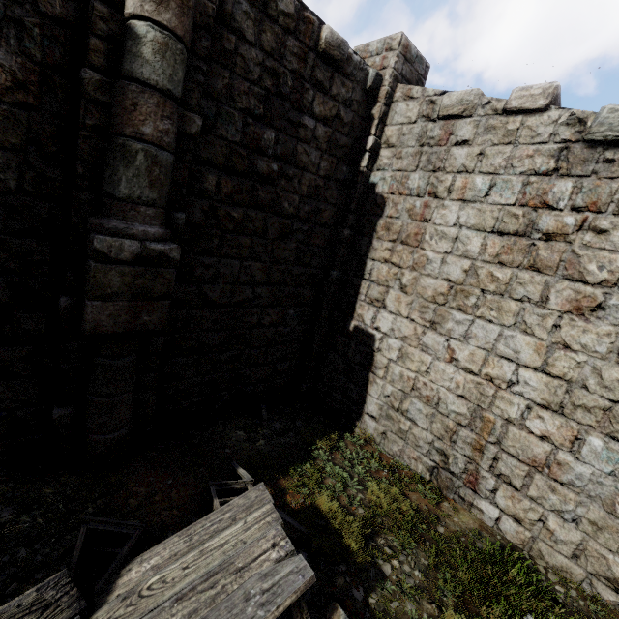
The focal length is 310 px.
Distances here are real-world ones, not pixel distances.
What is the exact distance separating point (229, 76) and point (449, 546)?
767 centimetres

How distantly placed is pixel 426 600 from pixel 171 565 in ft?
9.99

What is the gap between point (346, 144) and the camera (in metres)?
6.63

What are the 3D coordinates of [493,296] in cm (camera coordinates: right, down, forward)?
(308, -22, 518)

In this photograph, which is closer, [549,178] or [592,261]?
[592,261]

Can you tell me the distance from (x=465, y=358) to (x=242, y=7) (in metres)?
6.54

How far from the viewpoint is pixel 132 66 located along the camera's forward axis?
3.53 meters

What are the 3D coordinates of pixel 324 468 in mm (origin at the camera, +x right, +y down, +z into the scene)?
(279, 2966, 5770)

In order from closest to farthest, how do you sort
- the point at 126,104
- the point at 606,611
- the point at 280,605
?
the point at 280,605, the point at 126,104, the point at 606,611

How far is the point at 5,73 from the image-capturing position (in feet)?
10.7

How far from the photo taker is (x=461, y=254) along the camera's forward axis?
219 inches

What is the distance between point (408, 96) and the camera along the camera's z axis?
6410 millimetres

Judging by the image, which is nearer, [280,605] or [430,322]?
[280,605]

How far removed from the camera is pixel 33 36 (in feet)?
10.9

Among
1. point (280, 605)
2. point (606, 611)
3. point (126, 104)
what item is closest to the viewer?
point (280, 605)

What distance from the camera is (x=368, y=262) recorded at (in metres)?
6.98

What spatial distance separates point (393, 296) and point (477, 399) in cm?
245

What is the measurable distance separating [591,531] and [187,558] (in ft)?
17.4

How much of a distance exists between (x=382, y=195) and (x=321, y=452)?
18.1 ft

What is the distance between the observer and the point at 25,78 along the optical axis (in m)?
3.37

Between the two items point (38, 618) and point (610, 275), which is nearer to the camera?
point (38, 618)

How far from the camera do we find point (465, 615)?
359 centimetres

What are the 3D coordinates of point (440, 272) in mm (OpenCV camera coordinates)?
(2465, -700, 5820)
